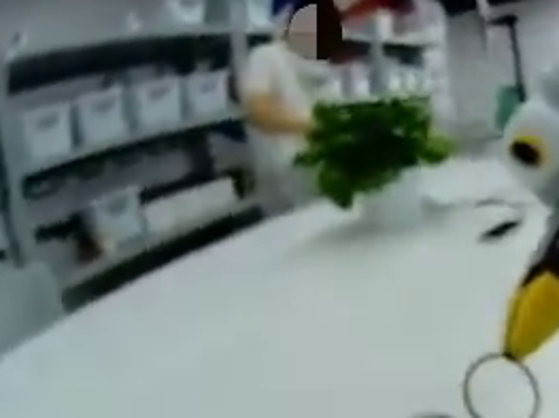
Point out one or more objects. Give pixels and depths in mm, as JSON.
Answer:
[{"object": "leafy green potted plant", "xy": [373, 155], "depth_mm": 922}]

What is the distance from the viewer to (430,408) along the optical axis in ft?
1.088

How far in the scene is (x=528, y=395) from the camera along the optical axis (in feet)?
0.991

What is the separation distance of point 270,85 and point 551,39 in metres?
4.284

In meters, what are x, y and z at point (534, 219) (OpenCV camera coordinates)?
(0.501, 0.010, 0.796)

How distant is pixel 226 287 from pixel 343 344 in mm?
422

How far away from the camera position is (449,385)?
0.356m

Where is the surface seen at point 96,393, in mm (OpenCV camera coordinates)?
(-273, 230, 561)

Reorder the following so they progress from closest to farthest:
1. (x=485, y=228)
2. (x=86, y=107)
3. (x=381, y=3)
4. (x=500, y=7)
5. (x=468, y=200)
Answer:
1. (x=485, y=228)
2. (x=468, y=200)
3. (x=86, y=107)
4. (x=381, y=3)
5. (x=500, y=7)

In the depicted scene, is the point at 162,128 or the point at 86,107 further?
the point at 162,128

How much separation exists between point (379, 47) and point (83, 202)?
8.428 ft

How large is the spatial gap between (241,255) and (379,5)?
12.547 feet

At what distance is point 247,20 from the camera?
279.1cm

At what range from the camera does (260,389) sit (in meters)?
0.451

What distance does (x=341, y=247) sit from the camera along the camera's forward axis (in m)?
0.943

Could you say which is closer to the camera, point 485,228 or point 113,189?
point 485,228

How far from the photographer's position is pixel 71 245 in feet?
8.497

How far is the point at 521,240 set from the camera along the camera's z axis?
0.684m
